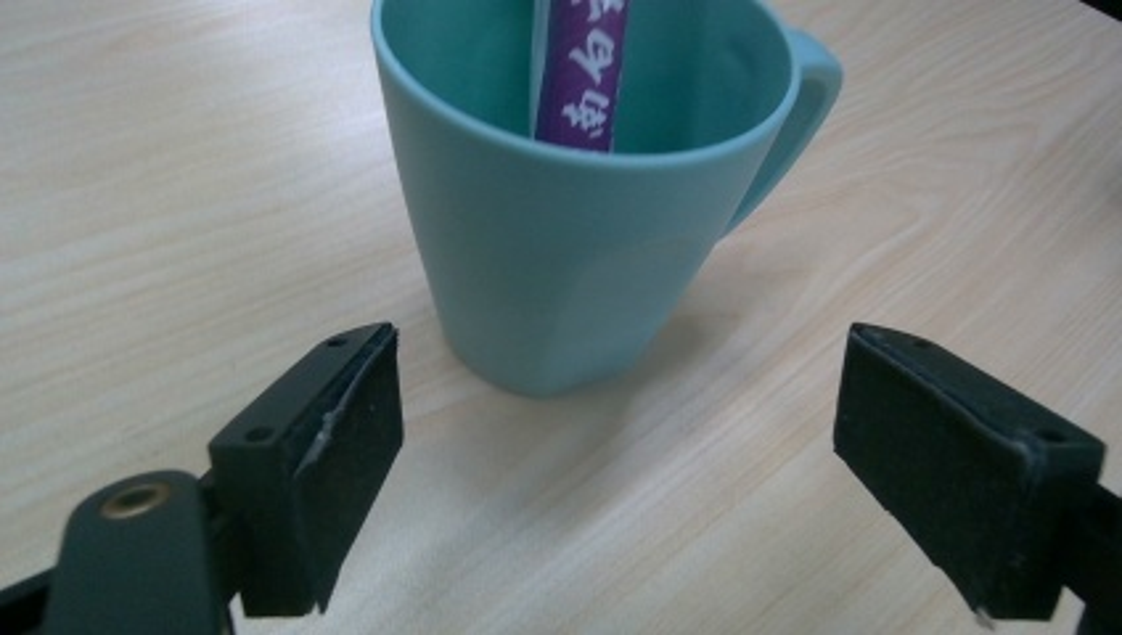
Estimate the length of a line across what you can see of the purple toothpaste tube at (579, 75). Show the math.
True size: about 1.9 cm
Opposite edges: (535, 75), (617, 75)
Size in the image = 617 - 535 = 82 px
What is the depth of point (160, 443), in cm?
15.6
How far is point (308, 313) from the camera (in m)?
0.184
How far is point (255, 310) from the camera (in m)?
0.182
